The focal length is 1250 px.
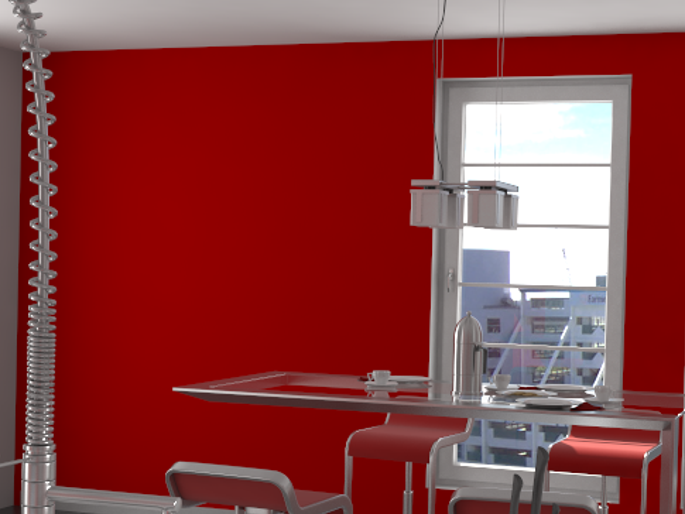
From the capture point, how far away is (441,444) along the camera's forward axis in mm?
5052

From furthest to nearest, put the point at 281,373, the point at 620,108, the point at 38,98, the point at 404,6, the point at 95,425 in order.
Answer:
1. the point at 95,425
2. the point at 620,108
3. the point at 404,6
4. the point at 281,373
5. the point at 38,98

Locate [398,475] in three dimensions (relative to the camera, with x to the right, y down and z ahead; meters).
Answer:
(0.29, 1.13, 6.47)

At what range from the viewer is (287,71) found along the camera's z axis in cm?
674

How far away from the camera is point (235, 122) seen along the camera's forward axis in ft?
22.5

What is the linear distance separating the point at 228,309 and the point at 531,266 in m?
1.68

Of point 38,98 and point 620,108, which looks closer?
point 38,98

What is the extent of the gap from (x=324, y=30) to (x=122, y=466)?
106 inches

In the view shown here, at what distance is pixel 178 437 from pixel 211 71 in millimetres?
2007

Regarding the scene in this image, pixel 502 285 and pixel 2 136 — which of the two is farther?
pixel 2 136

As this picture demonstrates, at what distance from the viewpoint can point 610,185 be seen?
20.3ft

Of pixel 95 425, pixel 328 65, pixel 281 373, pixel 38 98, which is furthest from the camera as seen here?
pixel 95 425

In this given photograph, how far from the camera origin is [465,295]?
6.47 m

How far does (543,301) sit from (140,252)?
7.47 ft

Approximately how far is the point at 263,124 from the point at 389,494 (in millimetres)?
2076

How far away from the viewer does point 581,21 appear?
582 cm

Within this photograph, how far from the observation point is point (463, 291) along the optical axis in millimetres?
6475

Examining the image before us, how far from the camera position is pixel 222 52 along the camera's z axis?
6891mm

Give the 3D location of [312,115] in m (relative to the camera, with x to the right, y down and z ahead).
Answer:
(-0.15, -0.75, 6.68)

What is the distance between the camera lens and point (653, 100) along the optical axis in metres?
5.99

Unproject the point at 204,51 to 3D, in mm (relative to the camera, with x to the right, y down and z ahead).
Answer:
(-745, -1115, 6933)

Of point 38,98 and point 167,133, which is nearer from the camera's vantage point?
point 38,98

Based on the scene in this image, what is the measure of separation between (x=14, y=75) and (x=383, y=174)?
7.51 feet
